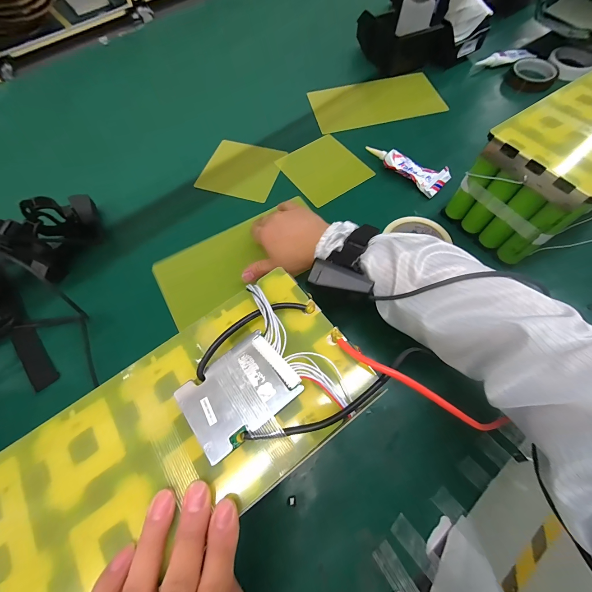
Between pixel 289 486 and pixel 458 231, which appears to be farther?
pixel 458 231

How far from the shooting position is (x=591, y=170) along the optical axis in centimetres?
30.0

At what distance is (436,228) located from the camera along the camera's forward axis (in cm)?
42.0

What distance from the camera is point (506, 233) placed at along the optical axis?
0.383m

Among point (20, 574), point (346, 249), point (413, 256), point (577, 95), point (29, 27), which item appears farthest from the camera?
point (29, 27)

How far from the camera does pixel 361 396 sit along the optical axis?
0.206 m

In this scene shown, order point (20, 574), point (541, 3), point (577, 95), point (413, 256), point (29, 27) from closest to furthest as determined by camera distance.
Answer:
point (20, 574), point (413, 256), point (577, 95), point (541, 3), point (29, 27)

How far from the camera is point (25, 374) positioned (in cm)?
37.9

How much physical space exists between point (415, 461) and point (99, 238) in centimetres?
56.7

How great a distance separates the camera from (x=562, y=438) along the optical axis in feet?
0.629

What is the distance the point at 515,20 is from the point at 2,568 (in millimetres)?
1232

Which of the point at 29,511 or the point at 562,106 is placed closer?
the point at 29,511

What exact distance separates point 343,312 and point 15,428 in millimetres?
443

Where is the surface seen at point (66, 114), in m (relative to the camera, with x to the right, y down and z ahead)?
(-0.559, -0.441, 0.660)

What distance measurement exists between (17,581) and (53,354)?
29.1 centimetres

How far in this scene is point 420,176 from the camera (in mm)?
476

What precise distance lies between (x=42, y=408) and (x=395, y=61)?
895 mm

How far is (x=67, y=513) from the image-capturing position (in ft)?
0.610

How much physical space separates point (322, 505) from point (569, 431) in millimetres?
240

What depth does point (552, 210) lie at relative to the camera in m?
0.322

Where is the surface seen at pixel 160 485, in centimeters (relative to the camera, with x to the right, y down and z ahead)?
(-9.5, 13.2, 19.0)

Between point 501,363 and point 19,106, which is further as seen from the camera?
point 19,106

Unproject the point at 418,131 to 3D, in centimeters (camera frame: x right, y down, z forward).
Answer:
(28.5, -38.3, 63.5)
